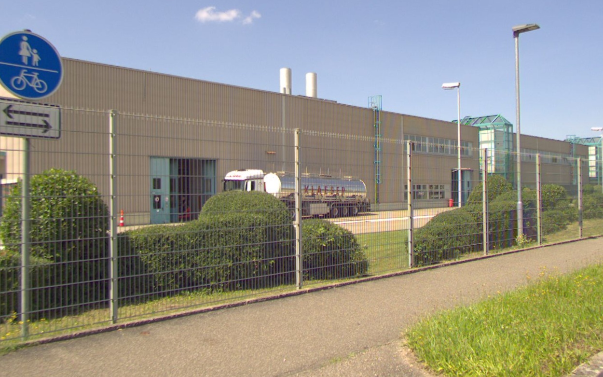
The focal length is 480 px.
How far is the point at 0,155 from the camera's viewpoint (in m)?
31.1

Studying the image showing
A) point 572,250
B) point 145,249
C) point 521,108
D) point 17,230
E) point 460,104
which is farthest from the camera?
point 460,104

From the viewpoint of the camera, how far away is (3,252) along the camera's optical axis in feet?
20.7

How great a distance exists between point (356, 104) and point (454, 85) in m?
22.3

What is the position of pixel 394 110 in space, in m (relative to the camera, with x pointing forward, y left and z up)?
(52.07, -10.02, 8.10)

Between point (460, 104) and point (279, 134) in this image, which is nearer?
point (460, 104)

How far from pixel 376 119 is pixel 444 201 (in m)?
42.1

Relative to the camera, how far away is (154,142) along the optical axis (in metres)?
33.0

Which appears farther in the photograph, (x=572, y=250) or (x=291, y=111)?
(x=291, y=111)

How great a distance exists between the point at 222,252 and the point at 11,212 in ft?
10.9

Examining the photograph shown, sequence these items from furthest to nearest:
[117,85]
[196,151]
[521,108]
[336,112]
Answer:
1. [336,112]
2. [196,151]
3. [117,85]
4. [521,108]

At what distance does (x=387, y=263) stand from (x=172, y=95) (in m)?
25.1

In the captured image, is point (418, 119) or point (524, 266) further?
point (418, 119)

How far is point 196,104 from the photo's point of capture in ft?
116

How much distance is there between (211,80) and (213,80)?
28cm

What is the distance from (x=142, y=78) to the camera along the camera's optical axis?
1278 inches

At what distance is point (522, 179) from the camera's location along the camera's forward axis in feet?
36.2

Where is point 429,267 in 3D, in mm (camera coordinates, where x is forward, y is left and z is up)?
(12052, -3153, -1874)

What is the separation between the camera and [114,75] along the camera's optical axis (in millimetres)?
31088

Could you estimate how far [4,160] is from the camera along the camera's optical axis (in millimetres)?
30929

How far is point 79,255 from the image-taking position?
7.55 m

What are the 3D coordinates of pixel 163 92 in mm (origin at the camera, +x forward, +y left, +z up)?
(33517, 9774, 6508)

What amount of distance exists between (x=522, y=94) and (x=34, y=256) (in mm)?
10473
